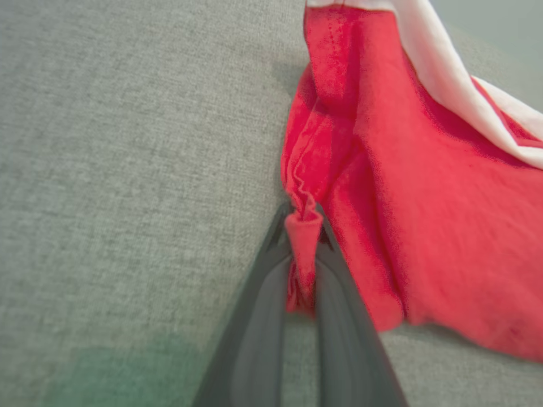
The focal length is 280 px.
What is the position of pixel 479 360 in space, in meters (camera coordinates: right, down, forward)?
(0.081, 0.062, 0.101)

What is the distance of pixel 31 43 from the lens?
0.111m

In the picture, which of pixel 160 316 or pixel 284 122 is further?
pixel 284 122

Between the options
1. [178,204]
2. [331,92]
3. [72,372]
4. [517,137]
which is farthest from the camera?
[517,137]

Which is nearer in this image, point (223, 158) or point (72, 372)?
point (72, 372)

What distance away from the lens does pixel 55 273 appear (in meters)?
0.081

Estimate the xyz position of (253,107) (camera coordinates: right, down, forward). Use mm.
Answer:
(-8, -43, 123)

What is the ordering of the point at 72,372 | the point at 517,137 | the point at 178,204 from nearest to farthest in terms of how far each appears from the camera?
the point at 72,372
the point at 178,204
the point at 517,137

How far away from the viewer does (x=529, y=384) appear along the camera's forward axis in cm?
10.2

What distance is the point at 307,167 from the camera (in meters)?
0.111

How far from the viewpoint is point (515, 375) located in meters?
0.102

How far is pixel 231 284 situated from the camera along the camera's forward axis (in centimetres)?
9.1

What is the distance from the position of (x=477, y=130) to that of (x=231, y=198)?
0.126 metres

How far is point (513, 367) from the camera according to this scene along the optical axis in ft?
0.337

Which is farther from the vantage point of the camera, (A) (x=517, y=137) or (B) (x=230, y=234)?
(A) (x=517, y=137)

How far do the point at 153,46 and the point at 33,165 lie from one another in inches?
2.82

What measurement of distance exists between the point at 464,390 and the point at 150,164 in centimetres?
14.2

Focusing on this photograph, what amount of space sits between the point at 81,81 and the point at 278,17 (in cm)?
11.4

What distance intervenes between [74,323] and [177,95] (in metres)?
0.088

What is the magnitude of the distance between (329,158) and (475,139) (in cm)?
8.2

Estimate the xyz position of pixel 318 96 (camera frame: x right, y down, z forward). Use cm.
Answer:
(2.2, -5.0, 12.4)

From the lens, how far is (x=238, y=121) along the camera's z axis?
0.385ft

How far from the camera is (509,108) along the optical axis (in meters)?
0.149
